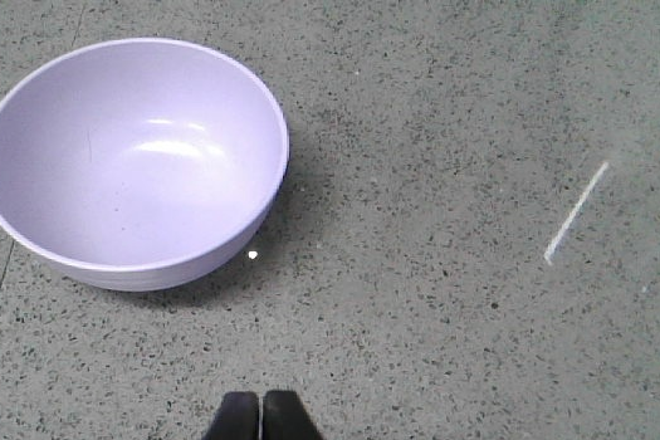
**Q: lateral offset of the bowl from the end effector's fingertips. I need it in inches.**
2.5 inches to the left, roughly.

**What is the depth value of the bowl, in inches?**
Maybe 12.8 inches.

